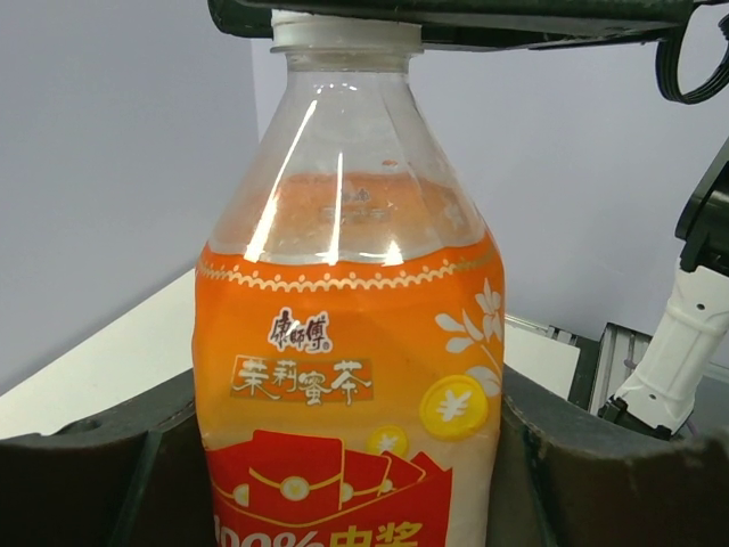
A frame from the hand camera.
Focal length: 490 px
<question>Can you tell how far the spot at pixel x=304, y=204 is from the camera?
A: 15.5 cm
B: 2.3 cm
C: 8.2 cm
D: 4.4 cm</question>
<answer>C: 8.2 cm</answer>
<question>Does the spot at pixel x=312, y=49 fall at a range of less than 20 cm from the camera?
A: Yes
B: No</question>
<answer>A: Yes</answer>
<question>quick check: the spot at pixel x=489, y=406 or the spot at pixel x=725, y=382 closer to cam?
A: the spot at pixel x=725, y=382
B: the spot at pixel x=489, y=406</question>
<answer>B: the spot at pixel x=489, y=406</answer>
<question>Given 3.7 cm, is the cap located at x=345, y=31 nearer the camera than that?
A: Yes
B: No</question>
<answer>B: No</answer>
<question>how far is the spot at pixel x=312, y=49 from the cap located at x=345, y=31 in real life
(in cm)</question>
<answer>0.7 cm.</answer>
